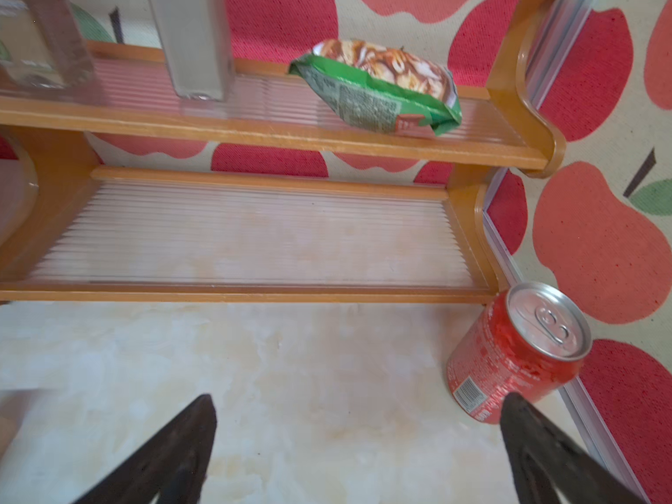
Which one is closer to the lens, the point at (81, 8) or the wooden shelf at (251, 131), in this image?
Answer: The nearer one is the wooden shelf at (251, 131).
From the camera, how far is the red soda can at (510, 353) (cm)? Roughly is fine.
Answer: Around 19 centimeters.
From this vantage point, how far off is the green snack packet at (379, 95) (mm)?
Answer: About 197 millimeters from the camera.
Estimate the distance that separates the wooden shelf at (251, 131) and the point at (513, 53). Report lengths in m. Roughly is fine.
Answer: The distance is about 0.29 meters.
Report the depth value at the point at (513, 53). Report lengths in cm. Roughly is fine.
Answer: Around 30 centimeters.
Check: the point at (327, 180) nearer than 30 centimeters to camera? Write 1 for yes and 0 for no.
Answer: 0
